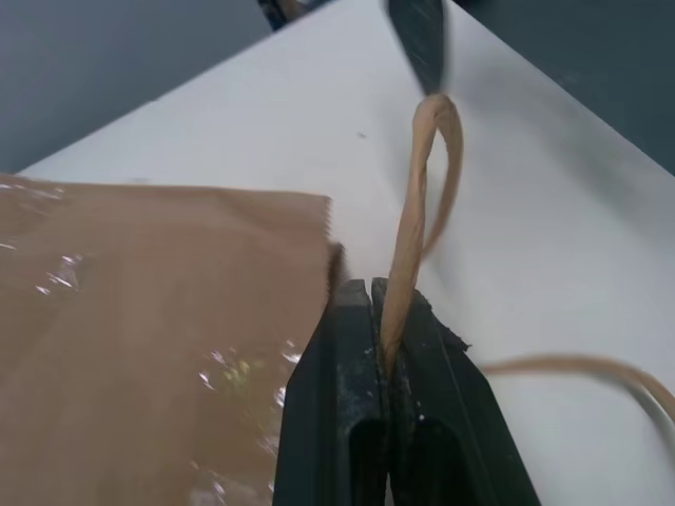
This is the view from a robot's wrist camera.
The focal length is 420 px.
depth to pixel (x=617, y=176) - 17.4 cm.
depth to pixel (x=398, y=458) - 6.2 cm.
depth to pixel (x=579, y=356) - 12.7 cm.
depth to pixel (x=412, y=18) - 13.5 cm.
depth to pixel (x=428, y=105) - 7.7 cm.
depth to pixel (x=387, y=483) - 6.3 cm.
